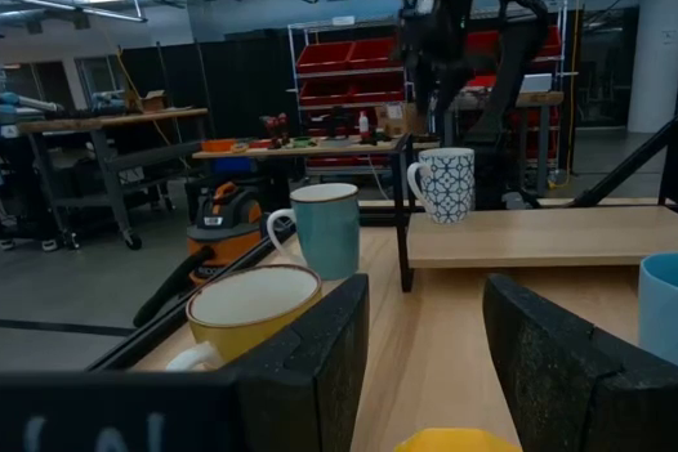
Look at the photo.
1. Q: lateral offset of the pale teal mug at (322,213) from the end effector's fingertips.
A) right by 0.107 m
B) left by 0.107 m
B
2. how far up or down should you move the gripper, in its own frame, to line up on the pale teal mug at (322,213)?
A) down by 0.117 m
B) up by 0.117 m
A
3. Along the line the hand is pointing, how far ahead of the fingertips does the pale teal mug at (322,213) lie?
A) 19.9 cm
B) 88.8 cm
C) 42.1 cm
C
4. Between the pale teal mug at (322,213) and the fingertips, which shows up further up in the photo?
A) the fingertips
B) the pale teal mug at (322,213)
B
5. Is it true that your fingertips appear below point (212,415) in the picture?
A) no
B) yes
A
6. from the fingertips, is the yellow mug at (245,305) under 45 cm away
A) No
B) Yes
B
